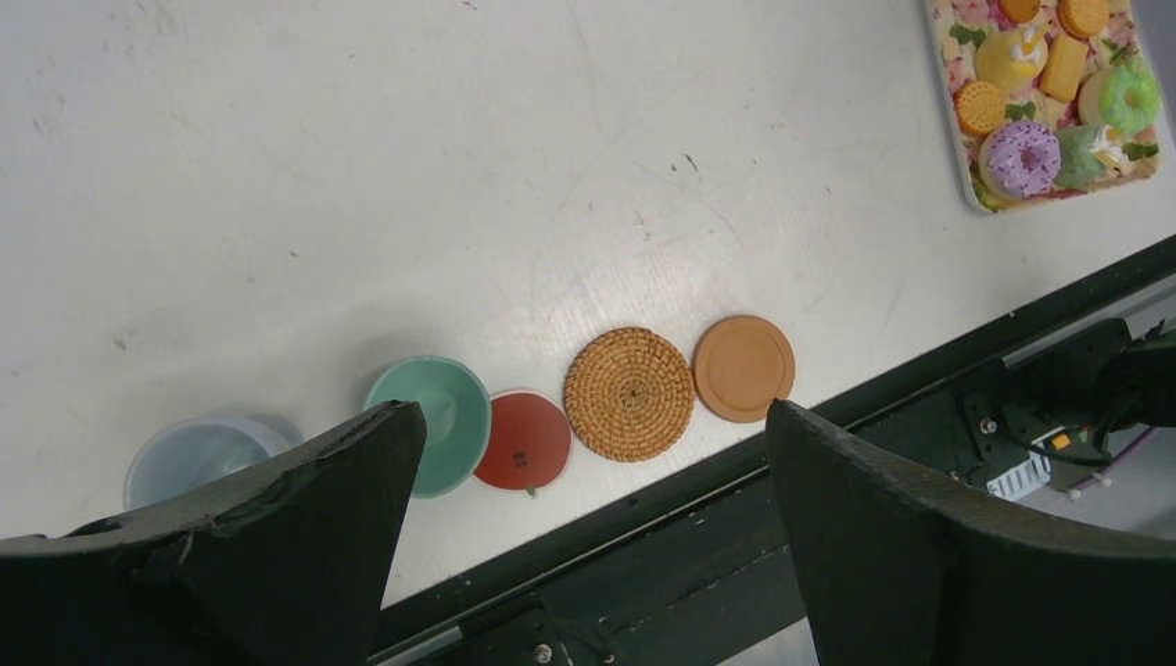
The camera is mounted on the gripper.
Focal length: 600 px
<question>If a box is put right beside the pink donut on its left-hand side in the picture, is it horizontally closer to the mint green cup than the pink donut is?</question>
<answer>yes</answer>
<question>If a person described the pink donut as being to the left of the mint green cup here, did they make an error?</question>
<answer>yes</answer>
